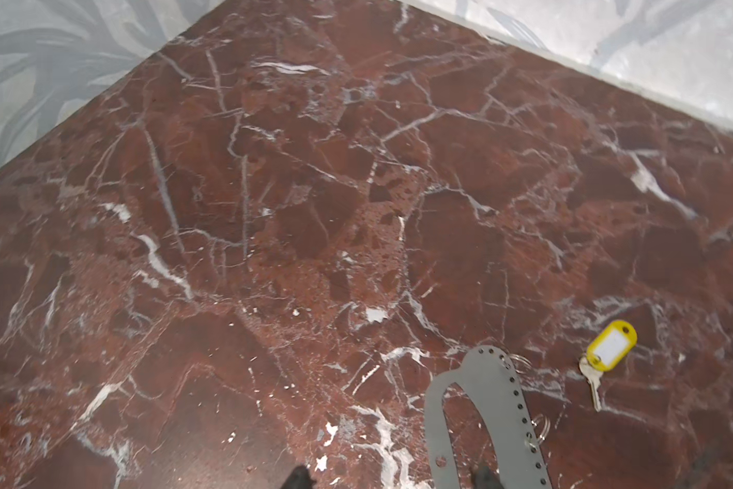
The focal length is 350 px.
Q1. Does a forward translation of 90 millimetres carry the gripper's fingertips past the point level with the yellow tag?
[A] No
[B] Yes
A1. A

Q2. How should the yellow tag at <615, 341> be displaced, using the camera's left/right, up/down and forward/back directions, so that it sits where the small key at <591, 373> is?
[A] right by 23 millimetres, then down by 24 millimetres, then back by 5 millimetres
[B] left by 23 millimetres, then up by 24 millimetres, then back by 5 millimetres
[C] left by 23 millimetres, then down by 24 millimetres, then back by 5 millimetres
[D] right by 23 millimetres, then up by 24 millimetres, then back by 5 millimetres
A2. C

